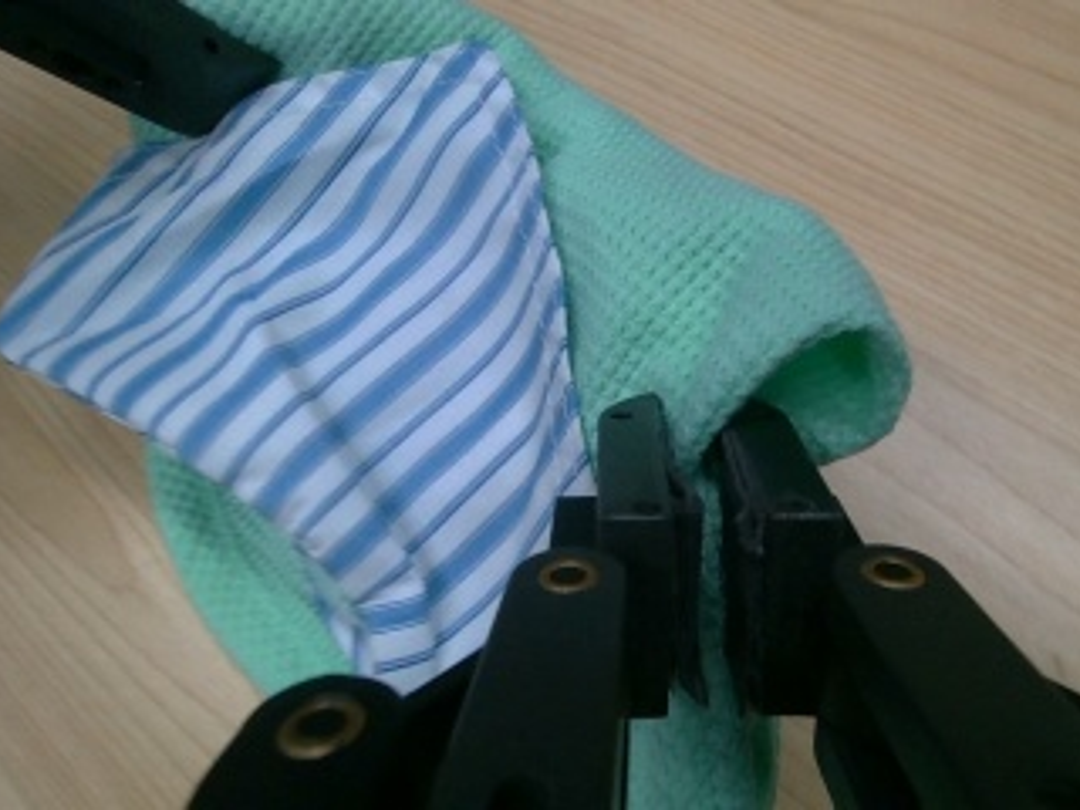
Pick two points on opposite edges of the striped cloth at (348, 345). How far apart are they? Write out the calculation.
Physical span ≈ 7.6 cm
Edge pixels: (227, 484), (527, 141)
Span in the image = √((527 - 227)² + (484 - 141)²) = 456 px
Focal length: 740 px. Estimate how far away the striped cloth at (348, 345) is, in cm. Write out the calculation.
Depth = focal length × physical span / span in the image = 740 × 7.6 / 456 = 12.3 cm
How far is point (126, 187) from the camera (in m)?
0.128
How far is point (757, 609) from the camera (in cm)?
7.5
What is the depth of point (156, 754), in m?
0.143
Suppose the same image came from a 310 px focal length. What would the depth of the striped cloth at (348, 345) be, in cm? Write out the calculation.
Depth = focal length × physical span / span in the image = 310 × 7.6 / 456 = 5.2 cm
